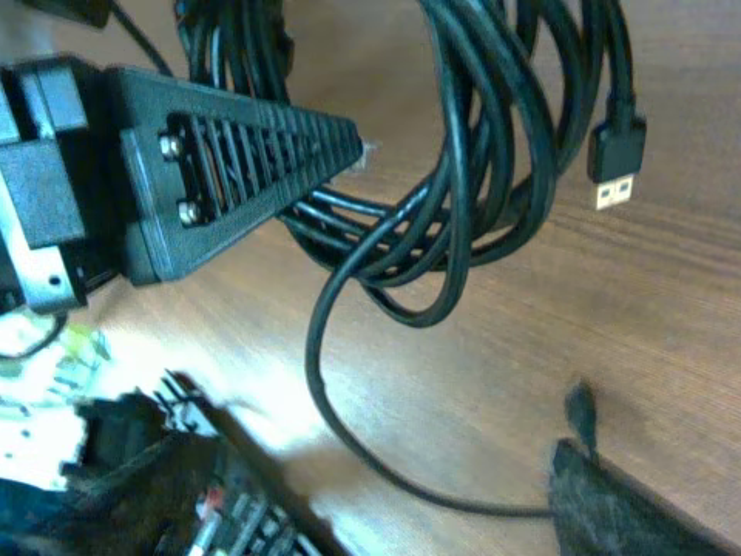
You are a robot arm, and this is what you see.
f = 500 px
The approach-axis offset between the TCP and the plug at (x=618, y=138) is 8.6 cm.
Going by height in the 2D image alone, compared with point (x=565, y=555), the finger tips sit higher.
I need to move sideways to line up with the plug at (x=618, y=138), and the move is 7.3 cm to the right.
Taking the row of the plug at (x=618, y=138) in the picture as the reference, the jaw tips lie below it.
